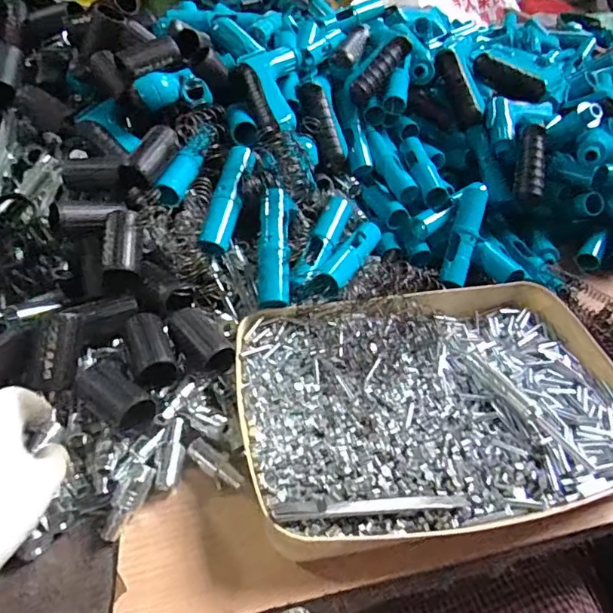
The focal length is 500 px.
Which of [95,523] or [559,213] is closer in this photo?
[95,523]

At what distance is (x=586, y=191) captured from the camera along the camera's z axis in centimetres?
60.7

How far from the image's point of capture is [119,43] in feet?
1.84

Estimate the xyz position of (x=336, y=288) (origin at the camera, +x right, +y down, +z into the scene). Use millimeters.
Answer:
(30, -19, 491)

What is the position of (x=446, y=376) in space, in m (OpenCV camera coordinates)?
(0.130, 0.064, 0.465)

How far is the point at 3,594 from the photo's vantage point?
0.38 meters

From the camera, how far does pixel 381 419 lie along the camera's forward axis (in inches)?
16.72

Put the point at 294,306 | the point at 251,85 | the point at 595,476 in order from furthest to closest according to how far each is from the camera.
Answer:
the point at 251,85 → the point at 294,306 → the point at 595,476

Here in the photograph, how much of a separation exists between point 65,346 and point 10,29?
0.45 m

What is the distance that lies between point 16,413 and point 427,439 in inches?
11.56

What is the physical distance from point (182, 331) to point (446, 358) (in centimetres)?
24.8

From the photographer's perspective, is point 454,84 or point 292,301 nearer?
point 292,301

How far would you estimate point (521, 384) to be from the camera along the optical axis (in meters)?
0.46

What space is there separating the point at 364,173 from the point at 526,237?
0.23 m

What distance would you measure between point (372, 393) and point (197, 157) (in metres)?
0.30

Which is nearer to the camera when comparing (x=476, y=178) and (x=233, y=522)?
(x=233, y=522)

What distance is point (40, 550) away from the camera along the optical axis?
1.267ft

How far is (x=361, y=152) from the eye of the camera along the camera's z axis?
625 mm

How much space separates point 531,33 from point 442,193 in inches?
30.62

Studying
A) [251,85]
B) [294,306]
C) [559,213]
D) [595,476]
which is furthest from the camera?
[559,213]

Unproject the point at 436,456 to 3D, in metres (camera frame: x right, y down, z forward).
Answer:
(0.102, 0.116, 0.400)

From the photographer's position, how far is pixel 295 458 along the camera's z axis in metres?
0.39

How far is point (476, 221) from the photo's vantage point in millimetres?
566
